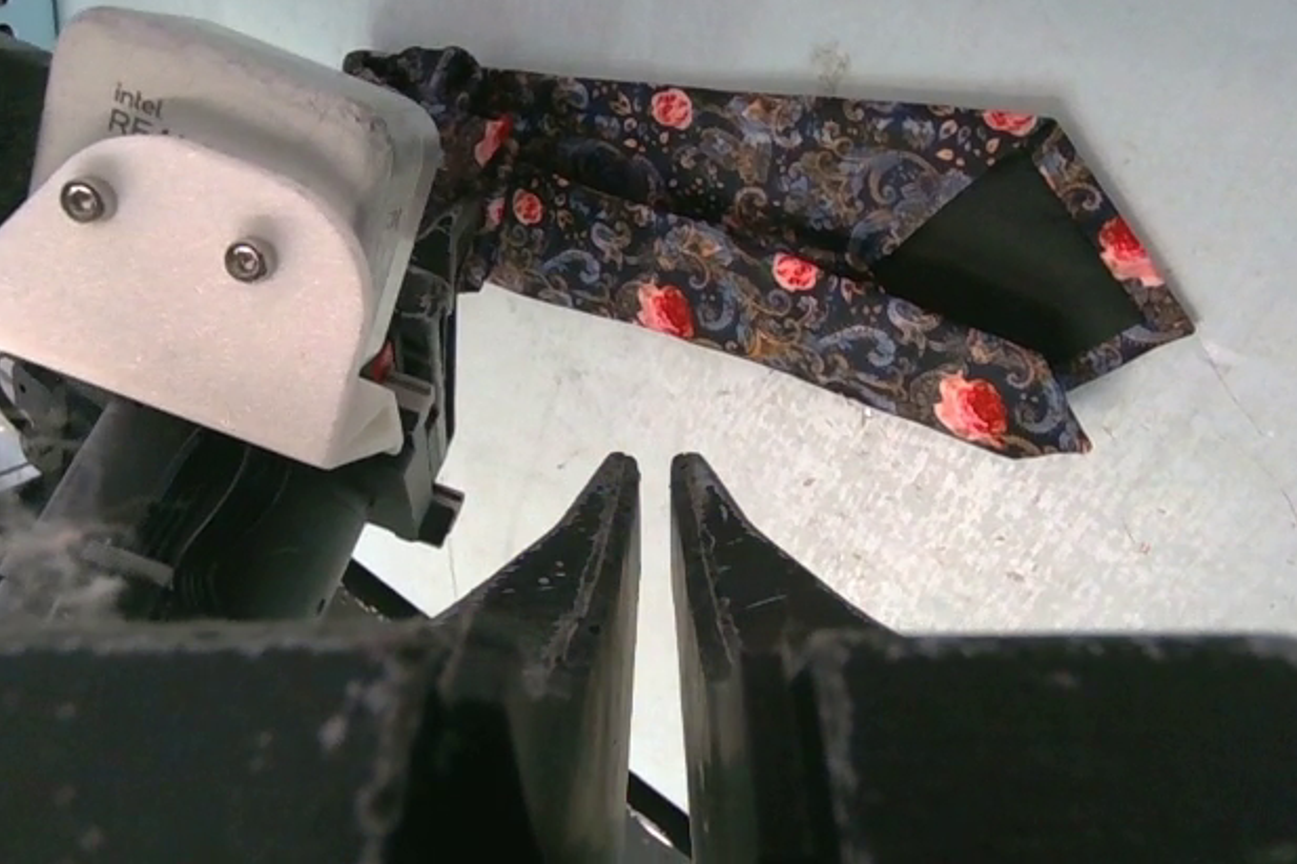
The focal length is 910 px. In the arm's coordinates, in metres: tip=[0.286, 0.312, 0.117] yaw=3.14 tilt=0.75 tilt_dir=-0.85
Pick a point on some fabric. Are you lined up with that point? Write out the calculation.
Fabric: pixel (886, 247)
Going straight down, the gripper lands at: (857, 318)
Error right in the image: about 0.004 m
Error up in the image: about 0.017 m
Image right, in the arm's axes = (cos(yaw), sin(yaw)) = (cos(3.14), sin(3.14)) = (-1.000, 0.002)
Image up, in the arm's axes = (-sin(yaw), cos(yaw)) = (-0.002, -1.000)
Move = error right * image right + error up * image up = 0.004 * (-1.000, 0.002) + 0.017 * (-0.002, -1.000) = (-0.004, -0.017) m
New position = tip + move = (0.286, 0.312) + (-0.004, -0.017) = (0.282, 0.295) m
Length of the move = sqrt((-0.004)^2 + (-0.017)^2) = 0.017 m
Lined up (within 0.02 m)? 0.017 < 0.02, so yes
